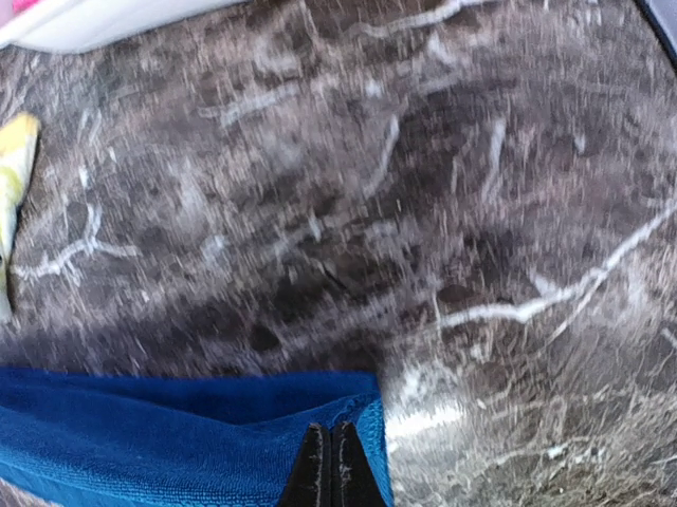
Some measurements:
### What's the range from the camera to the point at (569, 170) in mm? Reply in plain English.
About 151 mm from the camera.

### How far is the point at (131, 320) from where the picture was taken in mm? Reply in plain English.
I'd estimate 199 mm.

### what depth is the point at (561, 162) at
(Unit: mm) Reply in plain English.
152 mm.

